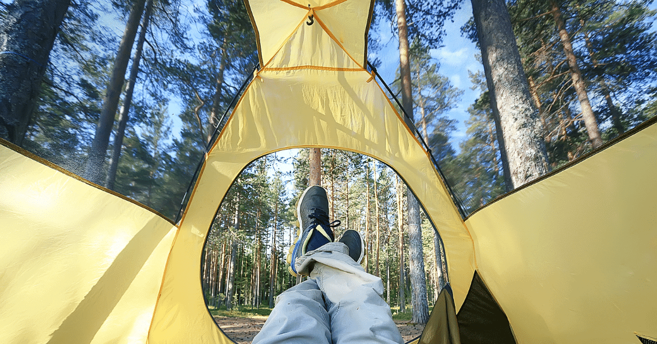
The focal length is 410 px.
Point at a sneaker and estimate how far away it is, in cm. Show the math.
Location: (311, 224)
Edges: (295, 275), (321, 187)
Apparent span = √((321 − 295)² + (275 − 187)²) = 92 px
Physical span ≈ 27.0 cm
Distance from the camera = focal length × physical span ÷ apparent span = 410 × 27.0 ÷ 92 = 120.3 cm
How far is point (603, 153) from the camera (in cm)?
84.3
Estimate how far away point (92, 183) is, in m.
0.93
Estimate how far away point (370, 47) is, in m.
1.22
